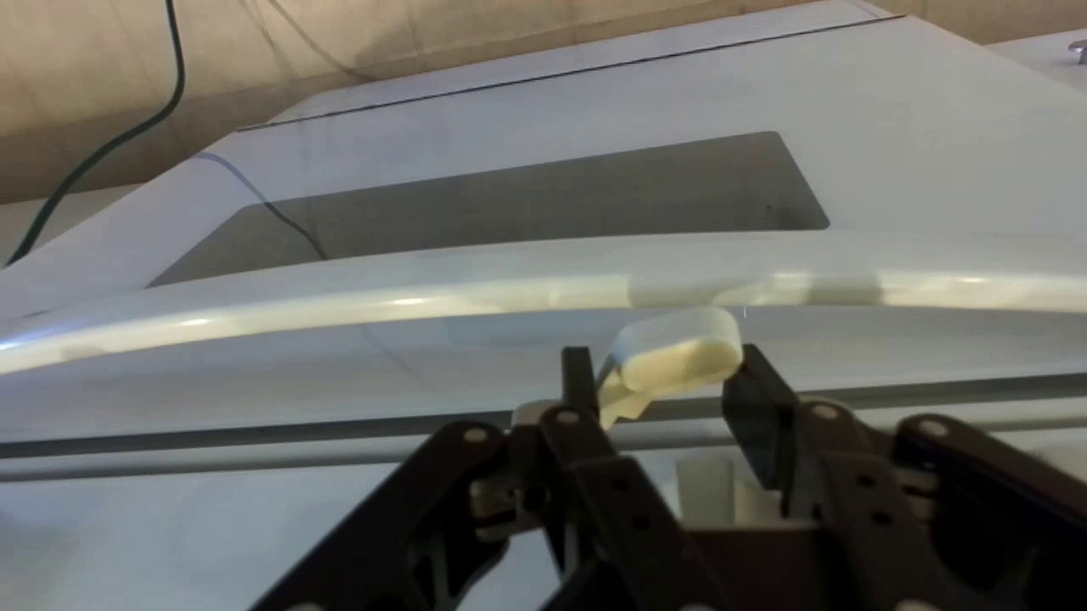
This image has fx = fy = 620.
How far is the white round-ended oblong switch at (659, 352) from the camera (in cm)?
16.3
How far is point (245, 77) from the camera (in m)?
1.01
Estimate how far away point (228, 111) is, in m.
1.04
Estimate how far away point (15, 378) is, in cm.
32.4
